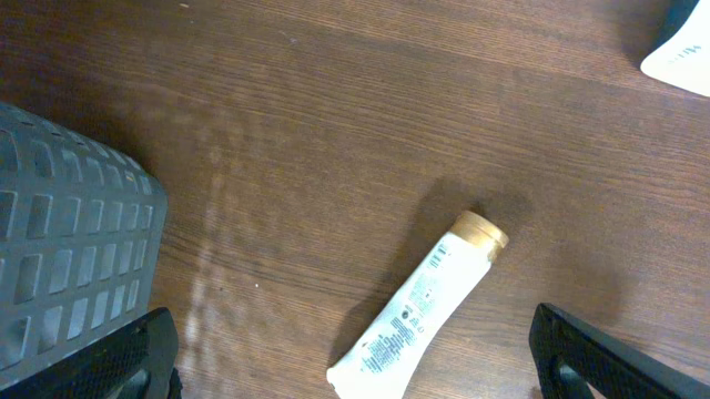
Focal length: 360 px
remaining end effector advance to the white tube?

Roughly 5.6 inches ahead of the tips.

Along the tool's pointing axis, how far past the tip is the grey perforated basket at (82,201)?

About 5.5 inches along the axis.

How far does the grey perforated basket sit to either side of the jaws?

From here, 7.1 inches left.

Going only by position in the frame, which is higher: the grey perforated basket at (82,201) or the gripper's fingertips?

In the frame, the grey perforated basket at (82,201) appears higher than the gripper's fingertips.

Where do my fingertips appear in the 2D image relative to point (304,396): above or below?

In the 2D image, the fingertips are above point (304,396).

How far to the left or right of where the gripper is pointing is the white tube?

About 0.6 inches right, I think.

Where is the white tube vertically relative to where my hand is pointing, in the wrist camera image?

I'd say 8.0 inches down.

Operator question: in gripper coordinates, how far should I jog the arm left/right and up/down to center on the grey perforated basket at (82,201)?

It's 7.1 inches left and 1.3 inches down in the gripper's frame.

